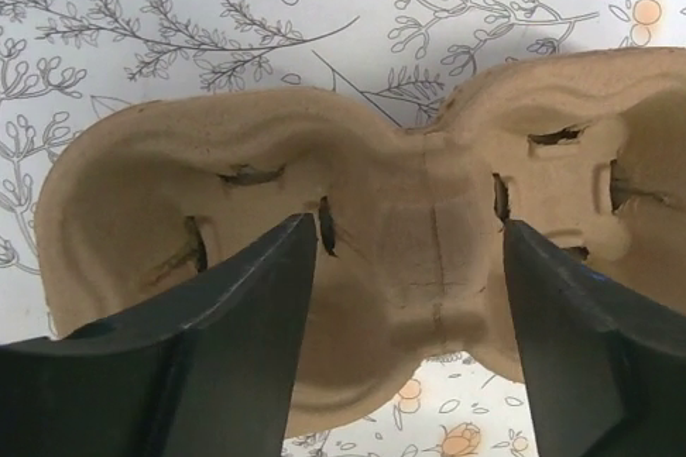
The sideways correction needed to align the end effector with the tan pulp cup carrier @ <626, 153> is eight centimetres right.
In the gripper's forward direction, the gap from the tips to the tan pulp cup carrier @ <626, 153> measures five centimetres.
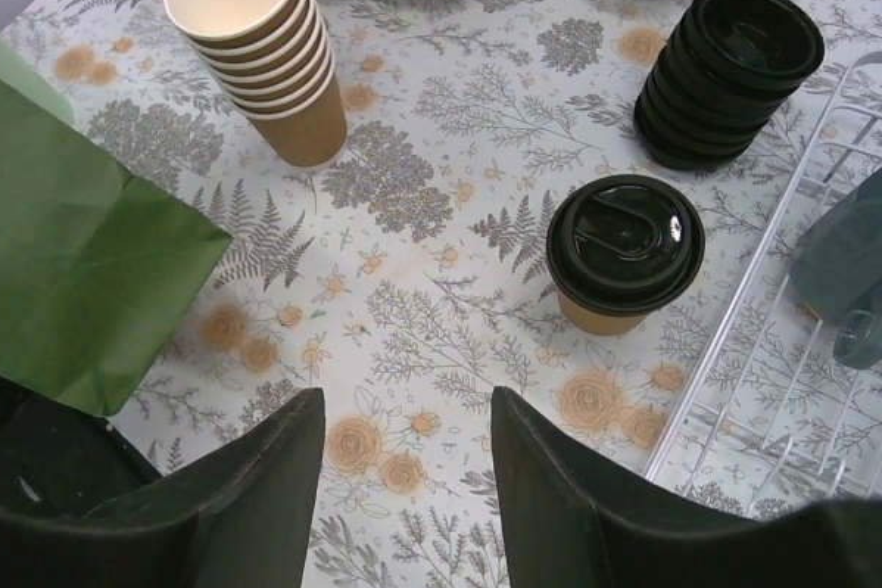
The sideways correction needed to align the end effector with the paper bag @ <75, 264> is fifteen centimetres left.
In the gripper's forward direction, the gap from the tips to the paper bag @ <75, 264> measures eleven centimetres.
